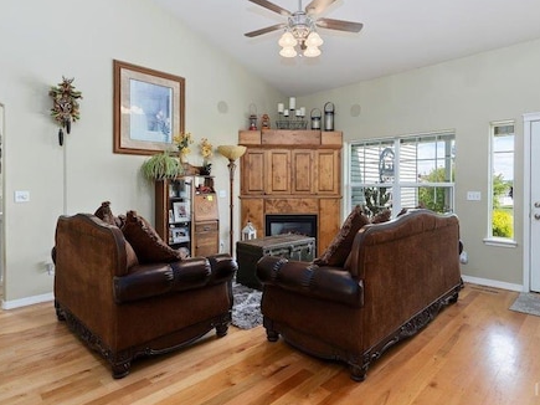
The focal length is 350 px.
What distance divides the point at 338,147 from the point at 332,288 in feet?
12.8

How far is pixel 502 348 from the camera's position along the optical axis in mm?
2640

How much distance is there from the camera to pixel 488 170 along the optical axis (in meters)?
4.29

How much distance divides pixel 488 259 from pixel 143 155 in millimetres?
4759

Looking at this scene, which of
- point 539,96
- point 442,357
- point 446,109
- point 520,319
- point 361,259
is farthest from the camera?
point 446,109

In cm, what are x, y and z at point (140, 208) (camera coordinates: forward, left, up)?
(481, 173, -7)

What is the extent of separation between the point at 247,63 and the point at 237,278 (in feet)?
11.6

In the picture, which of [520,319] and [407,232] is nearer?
[407,232]

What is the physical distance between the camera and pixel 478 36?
3953 mm

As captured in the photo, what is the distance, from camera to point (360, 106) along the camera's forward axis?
18.3 ft

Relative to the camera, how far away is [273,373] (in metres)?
2.37

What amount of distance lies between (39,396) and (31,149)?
2741mm

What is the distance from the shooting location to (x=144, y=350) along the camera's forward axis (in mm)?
2480

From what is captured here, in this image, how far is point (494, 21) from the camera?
3670 millimetres

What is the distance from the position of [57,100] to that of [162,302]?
9.19 ft

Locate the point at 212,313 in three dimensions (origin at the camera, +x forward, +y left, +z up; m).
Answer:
(2.84, 0.45, -0.89)

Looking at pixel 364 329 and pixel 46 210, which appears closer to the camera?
pixel 364 329

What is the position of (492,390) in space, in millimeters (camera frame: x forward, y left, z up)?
(2104, -1388, -1169)

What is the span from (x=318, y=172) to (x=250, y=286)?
7.99 ft

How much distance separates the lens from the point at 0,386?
7.66 ft

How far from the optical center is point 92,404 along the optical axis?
211 cm

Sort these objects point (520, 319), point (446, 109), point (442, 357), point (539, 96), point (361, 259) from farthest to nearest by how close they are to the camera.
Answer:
1. point (446, 109)
2. point (539, 96)
3. point (520, 319)
4. point (442, 357)
5. point (361, 259)

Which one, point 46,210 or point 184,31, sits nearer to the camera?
point 46,210
